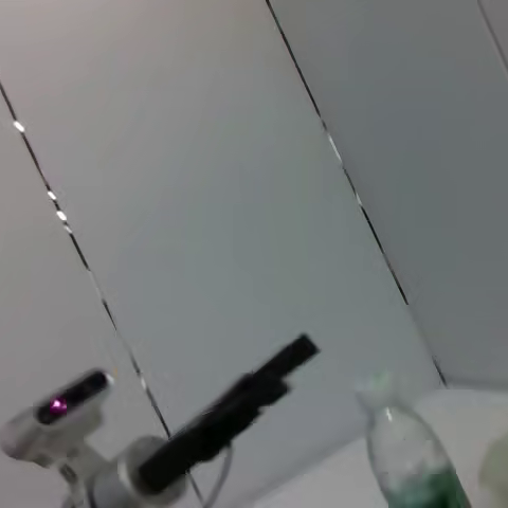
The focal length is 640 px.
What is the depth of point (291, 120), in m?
0.974
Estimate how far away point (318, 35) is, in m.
0.910
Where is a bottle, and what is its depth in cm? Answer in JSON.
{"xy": [405, 456], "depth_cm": 48.4}
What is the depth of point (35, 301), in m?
0.814
